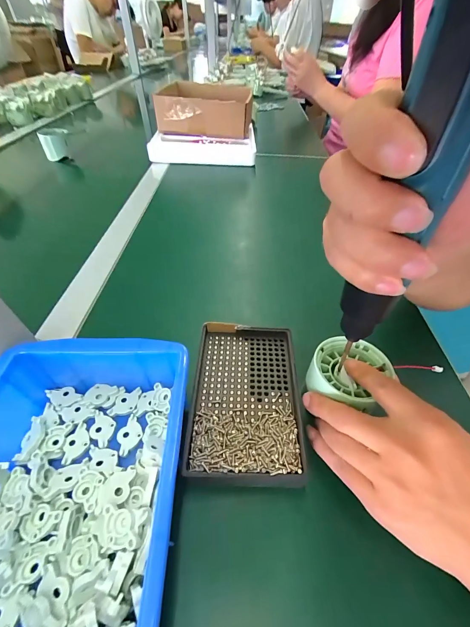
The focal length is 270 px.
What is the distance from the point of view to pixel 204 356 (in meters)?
0.263

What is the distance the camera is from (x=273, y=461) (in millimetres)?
189

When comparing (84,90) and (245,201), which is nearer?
(245,201)

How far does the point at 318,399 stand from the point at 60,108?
133.2 centimetres

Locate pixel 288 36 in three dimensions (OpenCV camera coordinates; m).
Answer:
(0.324, -1.630, 1.669)

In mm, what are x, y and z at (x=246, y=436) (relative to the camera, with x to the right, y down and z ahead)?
(9, 96, 205)

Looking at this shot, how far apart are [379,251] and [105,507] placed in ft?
0.690

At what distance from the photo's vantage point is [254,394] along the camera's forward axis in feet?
0.775

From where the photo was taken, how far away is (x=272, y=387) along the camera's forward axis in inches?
9.50

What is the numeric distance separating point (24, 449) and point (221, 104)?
27.95 inches

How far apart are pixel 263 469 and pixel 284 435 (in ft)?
0.099

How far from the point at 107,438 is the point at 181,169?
0.620 meters

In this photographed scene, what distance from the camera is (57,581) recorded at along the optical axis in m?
0.151

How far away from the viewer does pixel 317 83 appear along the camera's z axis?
935mm

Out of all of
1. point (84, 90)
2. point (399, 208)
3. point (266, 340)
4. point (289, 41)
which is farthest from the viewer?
point (289, 41)

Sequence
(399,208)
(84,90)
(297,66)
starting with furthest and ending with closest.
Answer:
(84,90) → (297,66) → (399,208)

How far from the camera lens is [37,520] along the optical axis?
172 mm

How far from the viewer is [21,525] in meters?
0.170

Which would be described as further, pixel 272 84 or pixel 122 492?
pixel 272 84

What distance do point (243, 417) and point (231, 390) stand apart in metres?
0.026

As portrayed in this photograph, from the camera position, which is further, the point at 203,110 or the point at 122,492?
the point at 203,110

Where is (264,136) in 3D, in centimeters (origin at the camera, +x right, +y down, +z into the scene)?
(12.1, -68.8, 109.3)

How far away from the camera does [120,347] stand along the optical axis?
216mm
